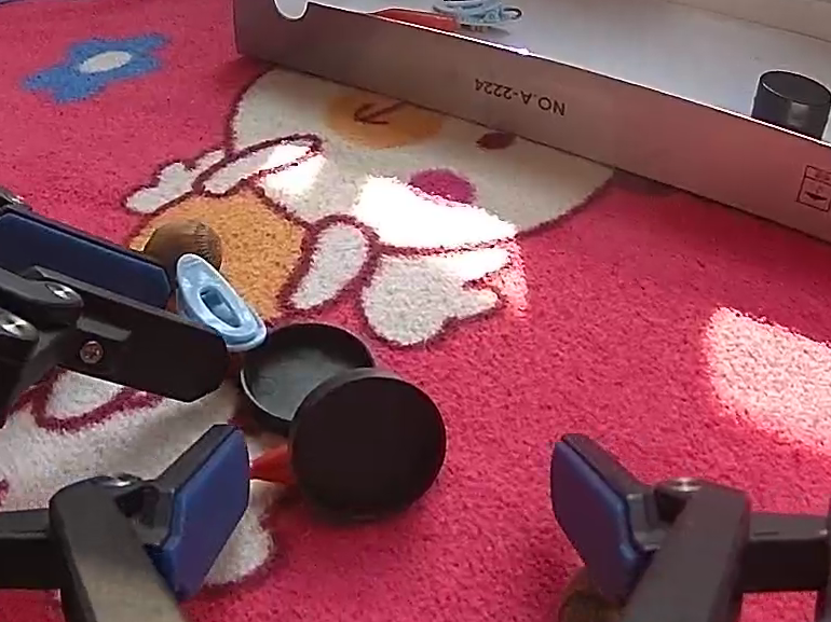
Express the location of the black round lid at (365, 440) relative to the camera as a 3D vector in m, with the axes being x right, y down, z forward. (-0.008, 0.037, 0.155)
